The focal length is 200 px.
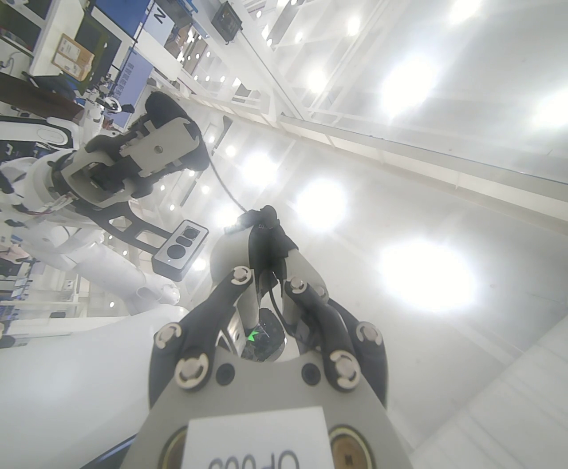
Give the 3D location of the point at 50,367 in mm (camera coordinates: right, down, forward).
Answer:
(-325, 196, 288)

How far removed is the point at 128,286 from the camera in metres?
0.510

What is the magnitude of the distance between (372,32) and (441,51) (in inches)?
40.77

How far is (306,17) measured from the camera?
13.177 ft

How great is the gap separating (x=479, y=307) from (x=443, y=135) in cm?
178.9

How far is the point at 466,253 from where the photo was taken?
191.4 centimetres

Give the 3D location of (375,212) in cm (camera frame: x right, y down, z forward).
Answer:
(134.6, -26.5, 261.0)

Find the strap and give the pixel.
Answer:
[224,187]

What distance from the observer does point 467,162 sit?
1704 mm

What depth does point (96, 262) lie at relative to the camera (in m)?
0.451

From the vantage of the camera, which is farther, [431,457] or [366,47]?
[366,47]

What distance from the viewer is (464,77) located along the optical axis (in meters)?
2.278

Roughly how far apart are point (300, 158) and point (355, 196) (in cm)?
136.6

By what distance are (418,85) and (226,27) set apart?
232.7 cm

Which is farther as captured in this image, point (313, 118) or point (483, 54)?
point (313, 118)

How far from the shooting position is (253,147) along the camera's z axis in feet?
15.746

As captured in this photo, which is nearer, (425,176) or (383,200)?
(425,176)

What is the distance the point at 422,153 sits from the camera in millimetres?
1907
